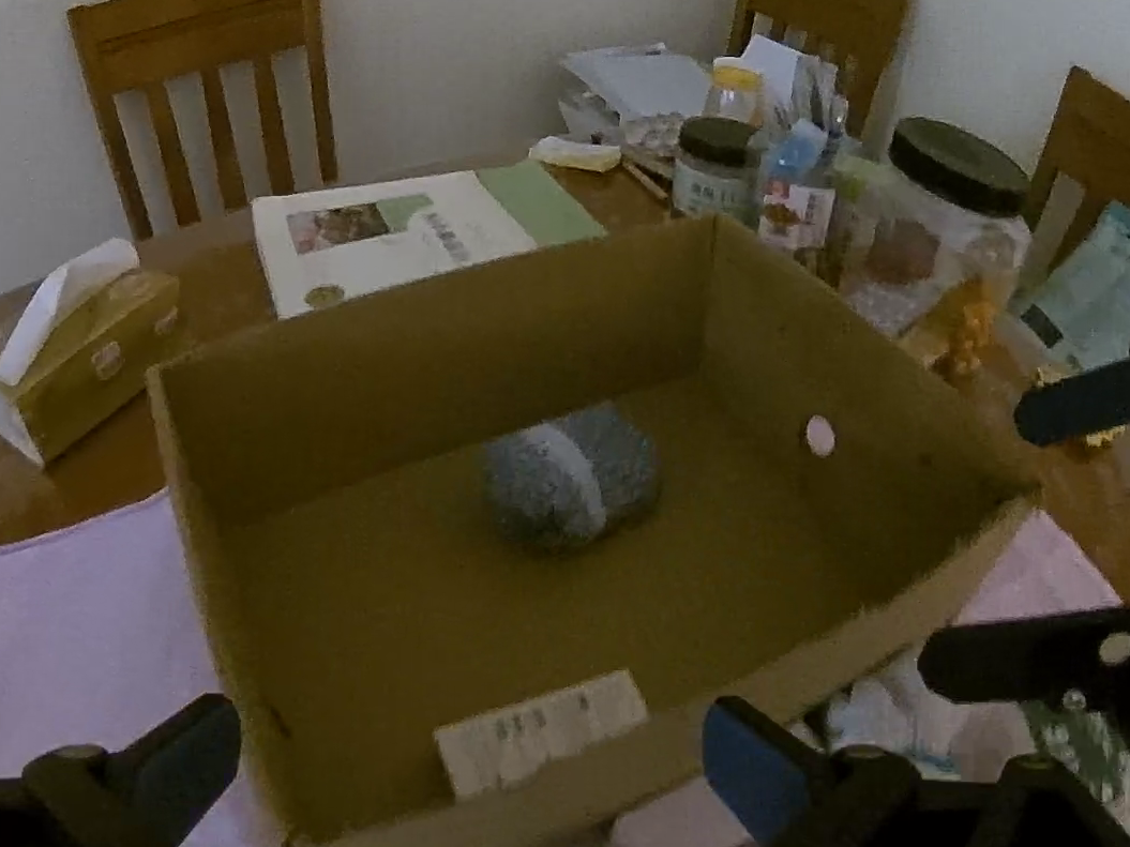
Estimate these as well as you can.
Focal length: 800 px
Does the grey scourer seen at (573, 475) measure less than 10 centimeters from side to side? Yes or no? Yes
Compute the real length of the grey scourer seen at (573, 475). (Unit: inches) It's about 3.1 inches long.
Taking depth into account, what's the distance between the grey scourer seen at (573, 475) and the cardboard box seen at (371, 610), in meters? roughly 0.105 meters
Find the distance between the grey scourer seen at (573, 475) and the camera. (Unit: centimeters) Roughly 34.0 centimeters from the viewpoint.
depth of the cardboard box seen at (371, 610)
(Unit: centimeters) I'd say 34.4 centimeters.
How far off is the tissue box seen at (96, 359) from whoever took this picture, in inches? Depth: 16.2 inches.
